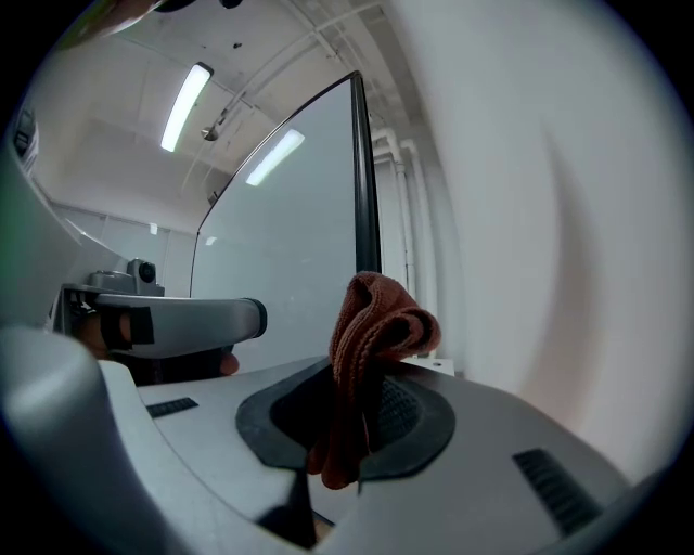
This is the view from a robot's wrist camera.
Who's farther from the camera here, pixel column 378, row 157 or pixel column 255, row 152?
pixel column 378, row 157

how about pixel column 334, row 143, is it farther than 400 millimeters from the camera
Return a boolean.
false

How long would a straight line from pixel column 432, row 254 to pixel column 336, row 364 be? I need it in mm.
~1503 millimeters

